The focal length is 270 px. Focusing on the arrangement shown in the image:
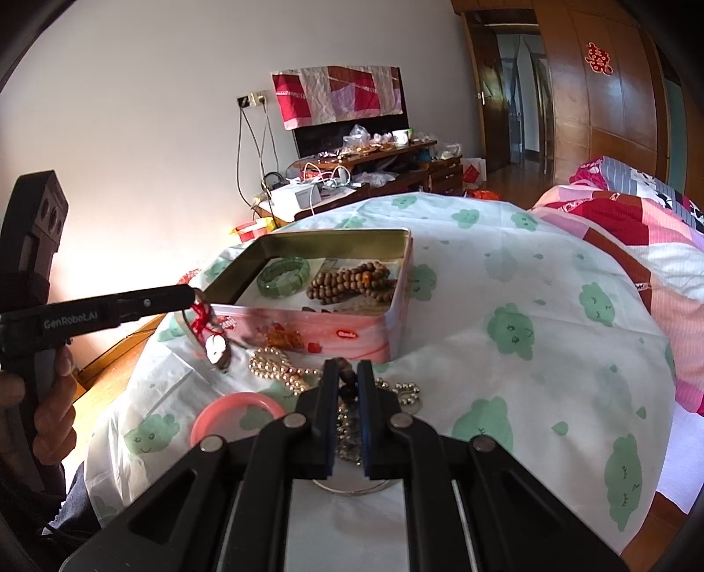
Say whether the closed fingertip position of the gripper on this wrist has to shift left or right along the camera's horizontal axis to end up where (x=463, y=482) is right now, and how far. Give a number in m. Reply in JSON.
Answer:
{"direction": "right", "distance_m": 0.034}

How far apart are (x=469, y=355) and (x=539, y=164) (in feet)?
15.224

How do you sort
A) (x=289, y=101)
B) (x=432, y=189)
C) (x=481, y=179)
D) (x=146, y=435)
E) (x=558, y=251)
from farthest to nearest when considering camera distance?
1. (x=481, y=179)
2. (x=432, y=189)
3. (x=289, y=101)
4. (x=558, y=251)
5. (x=146, y=435)

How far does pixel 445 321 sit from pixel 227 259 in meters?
0.325

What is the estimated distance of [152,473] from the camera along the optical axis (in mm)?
134

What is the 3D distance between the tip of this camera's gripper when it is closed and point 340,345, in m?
0.077

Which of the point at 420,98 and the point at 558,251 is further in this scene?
the point at 420,98

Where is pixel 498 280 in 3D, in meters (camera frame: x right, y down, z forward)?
(0.163, -0.020, 0.250)

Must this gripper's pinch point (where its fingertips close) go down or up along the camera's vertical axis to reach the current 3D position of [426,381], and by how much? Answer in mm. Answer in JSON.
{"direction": "down", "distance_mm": 23}

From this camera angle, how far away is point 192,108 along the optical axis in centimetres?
96.4

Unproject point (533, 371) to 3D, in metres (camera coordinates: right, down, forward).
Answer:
(0.142, 0.053, 0.160)

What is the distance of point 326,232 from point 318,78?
4.538 feet

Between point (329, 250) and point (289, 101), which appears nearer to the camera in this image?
point (329, 250)

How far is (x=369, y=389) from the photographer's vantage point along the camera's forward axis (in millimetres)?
95

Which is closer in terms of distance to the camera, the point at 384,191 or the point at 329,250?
the point at 329,250

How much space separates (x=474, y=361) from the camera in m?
0.185

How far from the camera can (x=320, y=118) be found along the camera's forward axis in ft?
4.055

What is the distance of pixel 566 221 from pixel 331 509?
1.887 ft

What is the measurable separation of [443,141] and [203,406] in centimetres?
256.8

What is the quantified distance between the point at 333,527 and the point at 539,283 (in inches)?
11.14

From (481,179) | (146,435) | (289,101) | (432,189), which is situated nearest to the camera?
(146,435)

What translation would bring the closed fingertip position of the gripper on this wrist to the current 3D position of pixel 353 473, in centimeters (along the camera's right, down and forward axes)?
(0.5, 6.9, 1.1)

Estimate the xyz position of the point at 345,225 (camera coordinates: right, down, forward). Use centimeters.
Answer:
(0.3, -11.8, 41.4)

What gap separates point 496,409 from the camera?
0.489 ft

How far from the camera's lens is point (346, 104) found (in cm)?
127.5

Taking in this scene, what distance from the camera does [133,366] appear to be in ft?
3.833

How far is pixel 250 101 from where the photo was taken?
1.119 m
